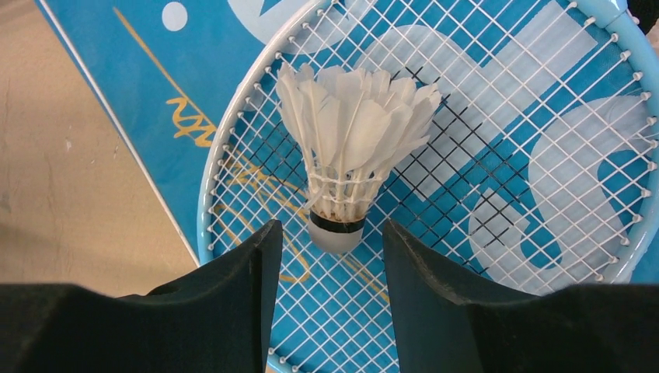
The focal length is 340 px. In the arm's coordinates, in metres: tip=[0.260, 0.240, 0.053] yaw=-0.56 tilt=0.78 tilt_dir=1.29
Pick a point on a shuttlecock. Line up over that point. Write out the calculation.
Shuttlecock: at (357, 114)
Where the gripper would land: (332, 226)
Gap right in the picture ~ 0.014 m
Gap up in the picture ~ 0.047 m
Picture right, in the arm's axes = (cos(yaw), sin(yaw)) = (cos(-0.56), sin(-0.56)) = (0.847, -0.531)
Picture up, in the arm's axes = (-sin(yaw), cos(yaw)) = (0.531, 0.847)
Move = gap right * picture right + gap up * picture up = 0.014 * (0.847, -0.531) + 0.047 * (0.531, 0.847) = (0.037, 0.032) m
New position = tip + move = (0.260, 0.240) + (0.037, 0.032) = (0.297, 0.272) m
Distance to move = sqrt(0.037**2 + 0.032**2) = 0.049 m
Already lined up (within 0.02 m)? 0.049 >= 0.02, so no
